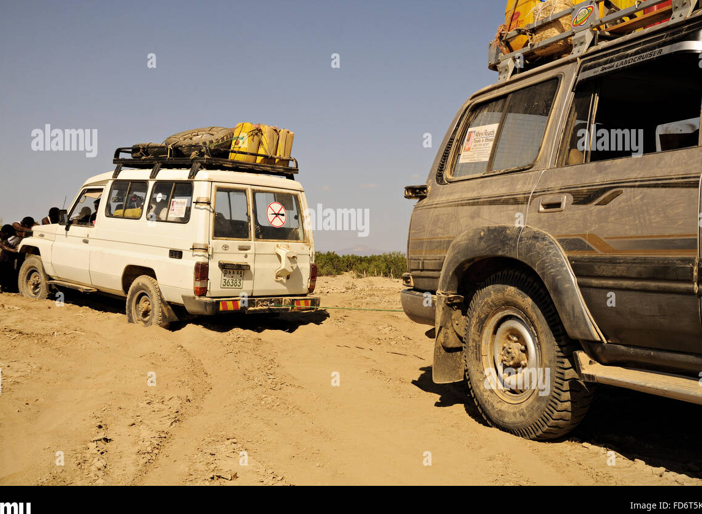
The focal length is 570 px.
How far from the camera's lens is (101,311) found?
9.70 metres

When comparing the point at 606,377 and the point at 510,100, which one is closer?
the point at 606,377

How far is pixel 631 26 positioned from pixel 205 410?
13.9ft

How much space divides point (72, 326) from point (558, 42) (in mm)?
6872

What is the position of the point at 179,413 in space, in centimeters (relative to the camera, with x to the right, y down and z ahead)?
(-138, 127, 459)

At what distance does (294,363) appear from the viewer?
625 cm

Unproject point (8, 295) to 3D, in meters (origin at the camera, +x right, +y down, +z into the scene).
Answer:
(-6.59, 0.74, 10.87)

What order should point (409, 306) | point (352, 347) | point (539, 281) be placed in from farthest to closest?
point (352, 347) > point (409, 306) > point (539, 281)

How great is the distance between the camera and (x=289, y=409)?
184 inches

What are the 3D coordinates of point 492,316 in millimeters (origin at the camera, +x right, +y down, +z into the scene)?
(1020, 432, 4175)

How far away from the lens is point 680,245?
2910mm

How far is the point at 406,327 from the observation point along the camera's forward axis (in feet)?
27.8

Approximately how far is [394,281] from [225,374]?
9838 mm

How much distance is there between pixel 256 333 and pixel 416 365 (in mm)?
2320

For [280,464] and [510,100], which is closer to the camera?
[280,464]

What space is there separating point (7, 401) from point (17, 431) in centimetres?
68

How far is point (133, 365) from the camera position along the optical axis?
590 cm

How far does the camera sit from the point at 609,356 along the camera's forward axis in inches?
131

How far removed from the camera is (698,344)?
9.45 feet

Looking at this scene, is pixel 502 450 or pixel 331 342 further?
pixel 331 342

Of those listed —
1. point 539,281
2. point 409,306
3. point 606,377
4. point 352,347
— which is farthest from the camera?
point 352,347

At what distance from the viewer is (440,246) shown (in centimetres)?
468

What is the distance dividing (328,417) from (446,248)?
5.36 feet
